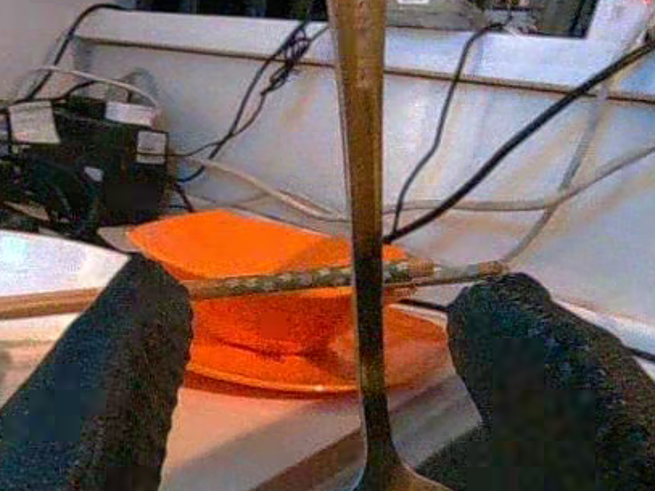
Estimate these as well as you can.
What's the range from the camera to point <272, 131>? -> Maybe 0.657 meters.
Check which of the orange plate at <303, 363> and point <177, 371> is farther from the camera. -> The orange plate at <303, 363> is further.
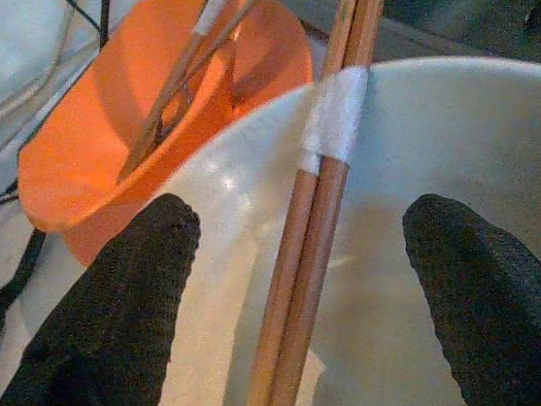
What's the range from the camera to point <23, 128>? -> Maybe 0.405 meters.
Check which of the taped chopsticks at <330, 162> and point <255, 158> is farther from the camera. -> Point <255, 158> is further.
